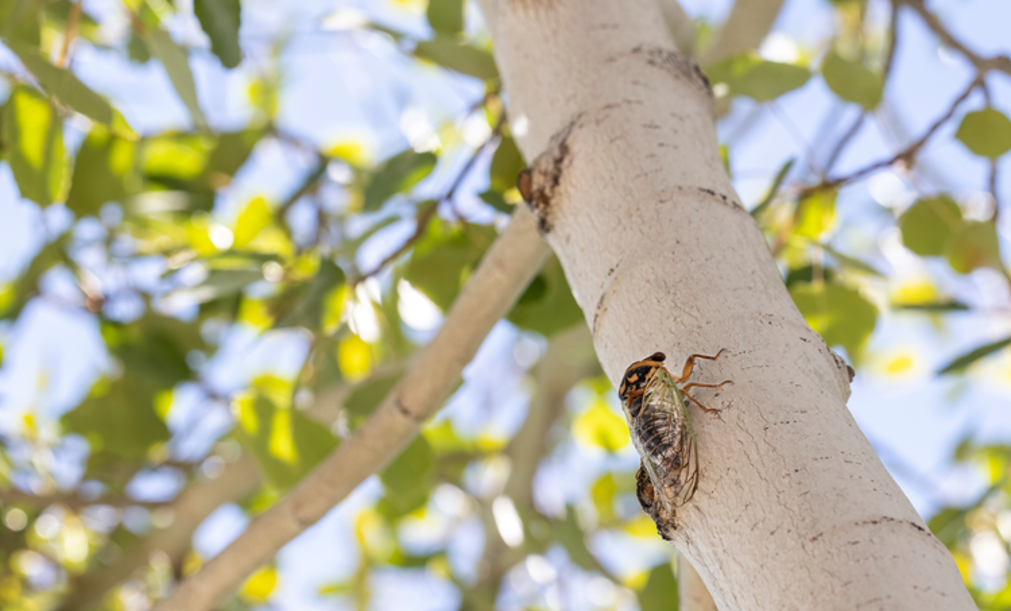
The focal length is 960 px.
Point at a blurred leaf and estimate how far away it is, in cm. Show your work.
Location: (119, 416)
Opposite edges: (64, 424), (154, 412)
Size in the image = sqrt((154 - 64)**2 + (424 - 412)**2) = 91 px
True size ~ 3.6 cm
Depth = focal length * true size / size in the image = 960 * 3.6 / 91 = 38.0 cm
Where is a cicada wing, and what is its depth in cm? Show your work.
Location: (674, 441)
Opposite edges: (662, 370), (681, 505)
Size in the image = sqrt((681 - 662)**2 + (505 - 370)**2) = 136 px
True size ~ 2.1 cm
Depth = focal length * true size / size in the image = 960 * 2.1 / 136 = 14.8 cm
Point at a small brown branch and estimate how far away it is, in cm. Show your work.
Location: (901, 154)
Opposite edges: (801, 196), (982, 81)
Size in the image = sqrt((982 - 801)**2 + (196 - 81)**2) = 214 px
True size ~ 5.6 cm
Depth = focal length * true size / size in the image = 960 * 5.6 / 214 = 25.1 cm
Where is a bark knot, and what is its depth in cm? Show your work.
Location: (547, 177)
Opposite edges: (538, 229), (577, 115)
Size in the image = sqrt((577 - 538)**2 + (229 - 115)**2) = 120 px
True size ~ 2.3 cm
Depth = focal length * true size / size in the image = 960 * 2.3 / 120 = 18.4 cm
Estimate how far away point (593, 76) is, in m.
0.19
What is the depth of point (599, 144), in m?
0.18
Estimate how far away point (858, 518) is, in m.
0.13
